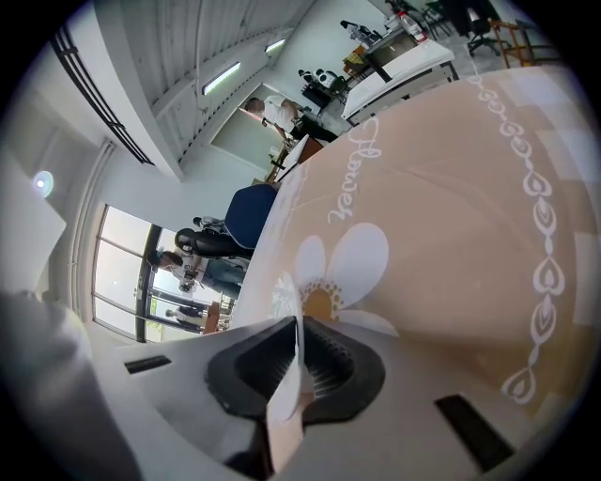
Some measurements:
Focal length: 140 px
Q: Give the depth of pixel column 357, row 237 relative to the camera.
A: Approximately 124 millimetres.
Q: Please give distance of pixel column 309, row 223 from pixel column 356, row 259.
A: Approximately 109 millimetres.
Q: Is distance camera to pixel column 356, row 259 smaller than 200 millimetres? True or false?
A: True.
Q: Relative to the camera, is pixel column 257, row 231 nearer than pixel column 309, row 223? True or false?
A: False.
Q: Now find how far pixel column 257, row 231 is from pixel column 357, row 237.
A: Approximately 860 millimetres.
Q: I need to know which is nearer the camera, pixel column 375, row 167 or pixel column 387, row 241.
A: Pixel column 387, row 241.
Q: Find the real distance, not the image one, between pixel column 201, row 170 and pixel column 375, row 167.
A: Approximately 4040 millimetres.
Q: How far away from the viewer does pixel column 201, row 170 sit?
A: Approximately 2786 millimetres.
